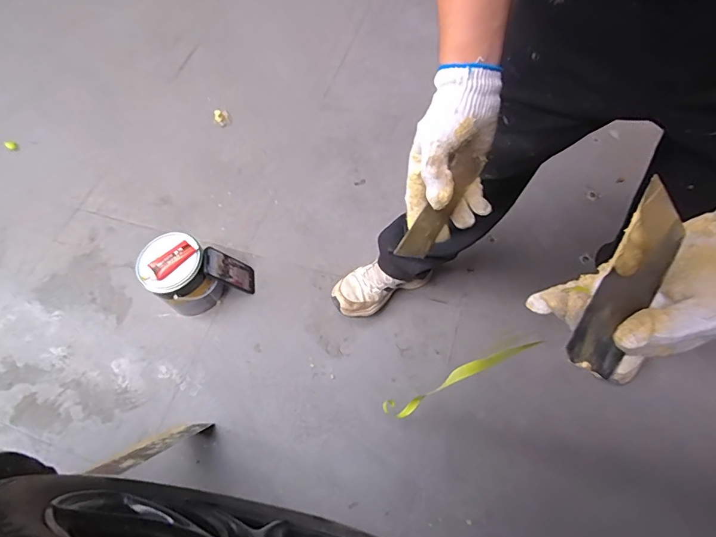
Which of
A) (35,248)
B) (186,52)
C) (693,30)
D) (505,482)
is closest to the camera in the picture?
(693,30)

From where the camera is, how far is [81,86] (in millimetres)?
1412

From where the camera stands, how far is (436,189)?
0.42 meters

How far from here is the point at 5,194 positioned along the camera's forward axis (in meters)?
1.28

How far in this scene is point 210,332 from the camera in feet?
3.47

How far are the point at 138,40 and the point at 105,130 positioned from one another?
39.3cm

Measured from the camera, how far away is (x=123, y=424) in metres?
0.96

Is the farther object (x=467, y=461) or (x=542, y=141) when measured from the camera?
(x=467, y=461)

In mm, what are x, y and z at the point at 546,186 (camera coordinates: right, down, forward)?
(526, -229, 1181)

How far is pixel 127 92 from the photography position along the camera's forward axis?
1.41 meters

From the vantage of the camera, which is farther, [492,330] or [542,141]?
[492,330]

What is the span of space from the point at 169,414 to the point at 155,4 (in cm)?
147.8

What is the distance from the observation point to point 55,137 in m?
1.35

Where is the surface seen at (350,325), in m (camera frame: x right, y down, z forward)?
(-0.018, 0.140, 1.038)

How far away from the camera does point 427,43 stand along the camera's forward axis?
1.40 meters

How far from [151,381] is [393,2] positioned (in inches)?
57.31

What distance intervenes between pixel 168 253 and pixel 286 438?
49.0cm

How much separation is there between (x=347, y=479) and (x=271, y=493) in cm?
15.7

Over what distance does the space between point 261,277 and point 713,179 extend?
925mm

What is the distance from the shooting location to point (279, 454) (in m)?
0.90

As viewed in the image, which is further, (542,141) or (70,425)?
(70,425)

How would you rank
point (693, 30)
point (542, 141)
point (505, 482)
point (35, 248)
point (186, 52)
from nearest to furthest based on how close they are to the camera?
1. point (693, 30)
2. point (542, 141)
3. point (505, 482)
4. point (35, 248)
5. point (186, 52)

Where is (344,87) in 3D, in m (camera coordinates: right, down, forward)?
(-0.046, -0.601, 1.404)
